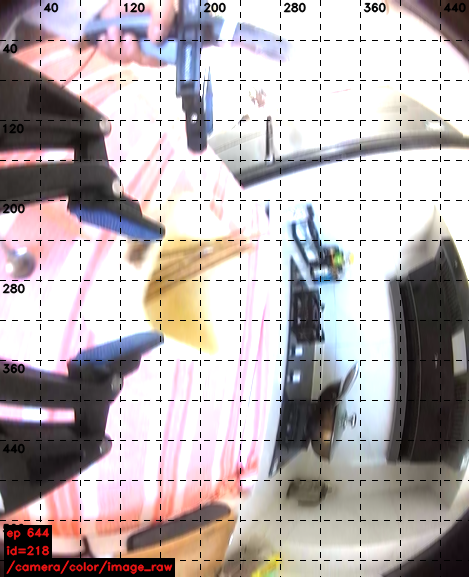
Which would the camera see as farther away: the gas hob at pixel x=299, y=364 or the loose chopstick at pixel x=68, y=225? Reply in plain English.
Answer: In terms of distance to the camera, between the gas hob at pixel x=299, y=364 and the loose chopstick at pixel x=68, y=225 the larger belongs to the gas hob.
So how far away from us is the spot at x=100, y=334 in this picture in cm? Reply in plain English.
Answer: Seen from the camera, the spot at x=100, y=334 lies at a depth of 23.9 cm.
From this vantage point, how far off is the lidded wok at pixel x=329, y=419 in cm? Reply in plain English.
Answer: The z-distance from the camera to the lidded wok at pixel x=329, y=419 is 51.7 cm.
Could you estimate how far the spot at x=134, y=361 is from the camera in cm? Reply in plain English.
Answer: The range from the camera to the spot at x=134, y=361 is 8.7 cm.
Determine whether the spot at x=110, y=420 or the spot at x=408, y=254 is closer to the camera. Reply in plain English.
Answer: Comparing the spot at x=110, y=420 with the spot at x=408, y=254, the nearer to the camera is the spot at x=110, y=420.
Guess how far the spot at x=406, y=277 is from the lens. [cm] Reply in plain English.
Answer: The spot at x=406, y=277 appears at a camera distance of 76.9 cm.
